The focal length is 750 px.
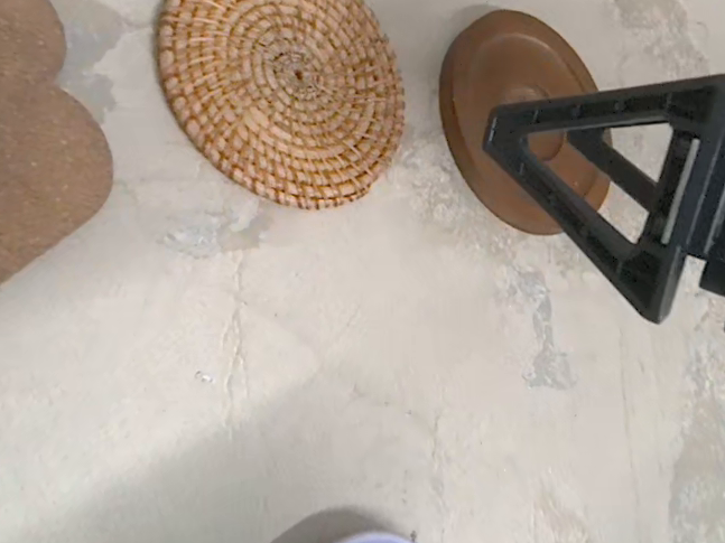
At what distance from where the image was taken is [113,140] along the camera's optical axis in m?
0.272

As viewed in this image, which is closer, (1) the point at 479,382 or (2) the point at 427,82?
(1) the point at 479,382

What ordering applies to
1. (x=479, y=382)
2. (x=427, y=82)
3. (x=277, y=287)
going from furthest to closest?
(x=427, y=82) → (x=479, y=382) → (x=277, y=287)

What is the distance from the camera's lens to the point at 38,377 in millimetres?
245

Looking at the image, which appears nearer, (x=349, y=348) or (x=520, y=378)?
(x=349, y=348)

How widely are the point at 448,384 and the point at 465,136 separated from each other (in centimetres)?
10.7

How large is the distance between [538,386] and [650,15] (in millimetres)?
257

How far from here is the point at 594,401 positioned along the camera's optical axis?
0.361 m

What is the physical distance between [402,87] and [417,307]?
93 millimetres

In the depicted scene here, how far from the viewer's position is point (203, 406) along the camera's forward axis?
26.8cm

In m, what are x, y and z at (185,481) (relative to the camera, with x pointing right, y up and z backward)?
(-0.056, -0.064, -0.260)

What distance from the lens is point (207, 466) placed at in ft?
0.867

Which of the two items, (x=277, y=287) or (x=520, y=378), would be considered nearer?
(x=277, y=287)

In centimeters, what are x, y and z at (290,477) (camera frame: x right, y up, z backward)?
(-2.4, -6.8, -27.8)

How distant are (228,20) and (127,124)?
58 mm

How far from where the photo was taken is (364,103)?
1.062 feet

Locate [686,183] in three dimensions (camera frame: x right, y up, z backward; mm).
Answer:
(88, 23, -193)

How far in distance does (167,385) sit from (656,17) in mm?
376

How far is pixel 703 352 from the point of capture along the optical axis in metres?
0.414

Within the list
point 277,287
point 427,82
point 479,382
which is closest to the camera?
point 277,287

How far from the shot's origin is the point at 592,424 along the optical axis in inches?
14.07

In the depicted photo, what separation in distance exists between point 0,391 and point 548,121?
7.15 inches

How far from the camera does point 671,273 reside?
199mm
